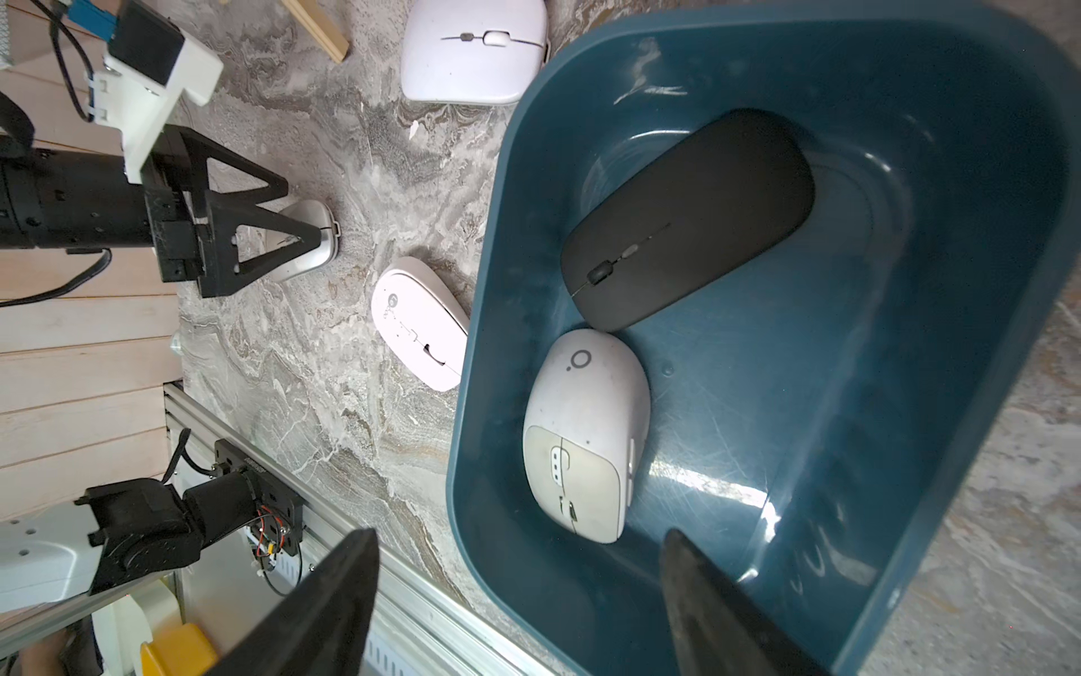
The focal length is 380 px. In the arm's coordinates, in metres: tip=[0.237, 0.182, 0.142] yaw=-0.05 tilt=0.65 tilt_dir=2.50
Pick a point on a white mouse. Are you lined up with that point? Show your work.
White mouse: at (587, 412)
Going straight down, the gripper lands at: (637, 421)
Gap right in the picture ≈ -0.021 m
Gap up in the picture ≈ 0.003 m
Picture right, in the arm's axes = (cos(yaw), sin(yaw)) = (cos(-0.05), sin(-0.05)) = (0.999, -0.050)
Picture up, in the arm's axes = (-sin(yaw), cos(yaw)) = (0.050, 0.999)
Move = gap right × picture right + gap up × picture up = -0.021 × (0.999, -0.050) + 0.003 × (0.050, 0.999) = (-0.021, 0.004) m
Goal = tip + move = (0.237, 0.182) + (-0.021, 0.004) = (0.216, 0.186) m
Length of the move = √((-0.021)² + 0.004²) = 0.021 m
Lined up (within 0.02 m)? 0.021 ≥ 0.02, so no
